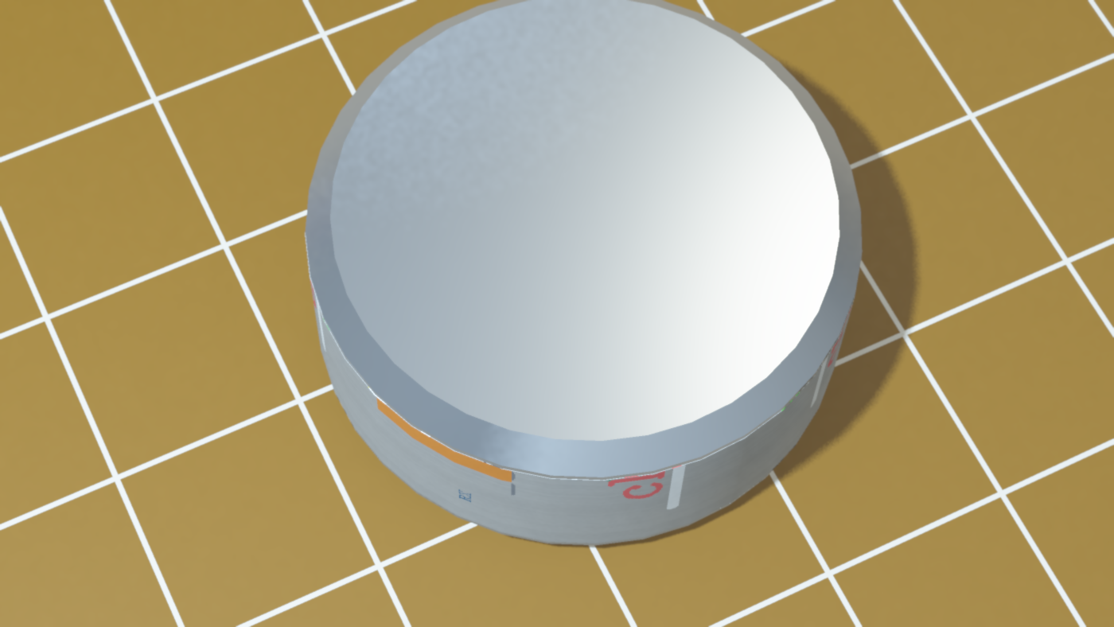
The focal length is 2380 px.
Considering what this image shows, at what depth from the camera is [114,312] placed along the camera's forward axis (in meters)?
0.389

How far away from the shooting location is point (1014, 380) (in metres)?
0.387

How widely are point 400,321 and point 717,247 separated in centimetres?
4.9

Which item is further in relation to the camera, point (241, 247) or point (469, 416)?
point (241, 247)

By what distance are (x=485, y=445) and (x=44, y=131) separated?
4.31 inches

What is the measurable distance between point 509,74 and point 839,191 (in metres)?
0.054

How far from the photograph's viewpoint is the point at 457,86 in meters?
0.369

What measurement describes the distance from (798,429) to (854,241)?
31mm

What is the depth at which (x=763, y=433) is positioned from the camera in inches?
13.91

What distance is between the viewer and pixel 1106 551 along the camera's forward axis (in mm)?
374

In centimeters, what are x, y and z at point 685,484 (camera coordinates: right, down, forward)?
(1.9, 2.5, 35.4)

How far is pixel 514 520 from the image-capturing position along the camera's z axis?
0.363 meters

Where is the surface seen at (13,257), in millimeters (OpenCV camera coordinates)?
(-90, -9, 394)

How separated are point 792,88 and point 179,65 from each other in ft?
0.360

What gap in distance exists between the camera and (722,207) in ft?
1.183

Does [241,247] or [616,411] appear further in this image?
[241,247]

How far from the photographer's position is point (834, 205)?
0.361 m

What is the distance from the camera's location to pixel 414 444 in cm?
35.4

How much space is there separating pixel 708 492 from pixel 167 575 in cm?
8.5

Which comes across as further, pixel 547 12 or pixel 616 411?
pixel 547 12

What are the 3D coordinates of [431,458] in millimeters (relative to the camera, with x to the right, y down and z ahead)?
(-19, 22, 355)
